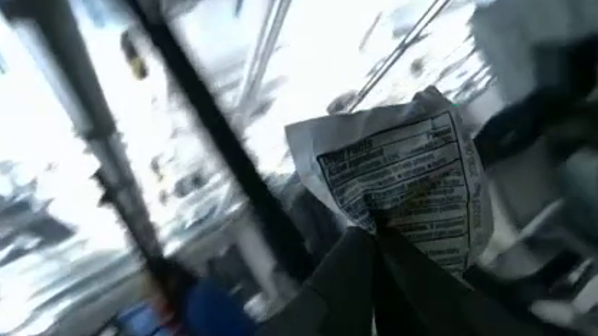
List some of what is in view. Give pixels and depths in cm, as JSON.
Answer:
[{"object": "crinkled packet", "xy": [401, 182], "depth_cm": 9.9}]

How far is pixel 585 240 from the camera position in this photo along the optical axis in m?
2.421

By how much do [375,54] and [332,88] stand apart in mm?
331

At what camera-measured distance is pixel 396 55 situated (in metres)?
2.674

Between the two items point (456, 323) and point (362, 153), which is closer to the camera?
point (456, 323)

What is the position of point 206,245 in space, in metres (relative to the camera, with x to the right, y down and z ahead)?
(-0.621, 0.531, 3.246)

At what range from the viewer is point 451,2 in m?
2.465

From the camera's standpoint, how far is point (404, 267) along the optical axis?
0.081 m

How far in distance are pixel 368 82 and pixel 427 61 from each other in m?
0.382

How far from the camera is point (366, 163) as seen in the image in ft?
0.326

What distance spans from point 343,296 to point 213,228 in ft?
10.747

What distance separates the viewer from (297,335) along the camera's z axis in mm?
60

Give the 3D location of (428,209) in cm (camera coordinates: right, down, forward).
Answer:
(2.8, 0.9, 10.0)

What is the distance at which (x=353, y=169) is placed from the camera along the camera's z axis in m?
0.100

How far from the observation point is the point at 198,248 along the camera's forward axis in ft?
10.628

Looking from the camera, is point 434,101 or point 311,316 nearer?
point 311,316

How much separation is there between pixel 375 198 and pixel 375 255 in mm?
15
